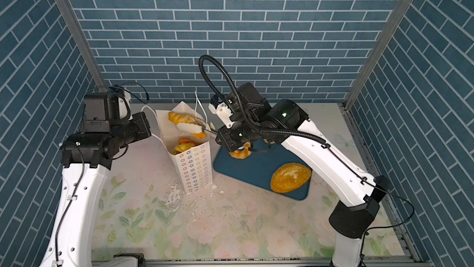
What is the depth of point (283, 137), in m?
0.485
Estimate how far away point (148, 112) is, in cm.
75.9
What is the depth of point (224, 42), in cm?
102.7
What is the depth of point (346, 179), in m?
0.461
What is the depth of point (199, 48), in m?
1.050
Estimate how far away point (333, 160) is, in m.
0.469
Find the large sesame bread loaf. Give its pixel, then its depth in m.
(288, 177), 0.921 m
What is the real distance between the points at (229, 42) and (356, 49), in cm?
53.9
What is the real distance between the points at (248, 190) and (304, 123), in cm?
52.7
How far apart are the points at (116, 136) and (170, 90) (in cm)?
76.2
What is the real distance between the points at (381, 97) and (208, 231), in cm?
87.9
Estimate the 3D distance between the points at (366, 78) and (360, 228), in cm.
88.4
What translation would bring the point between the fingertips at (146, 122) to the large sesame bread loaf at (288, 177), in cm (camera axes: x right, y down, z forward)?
46.8, 20.1, 19.9
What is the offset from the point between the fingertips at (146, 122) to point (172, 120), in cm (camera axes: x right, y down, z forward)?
5.6, -0.8, 8.9
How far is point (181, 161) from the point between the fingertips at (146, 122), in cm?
15.7
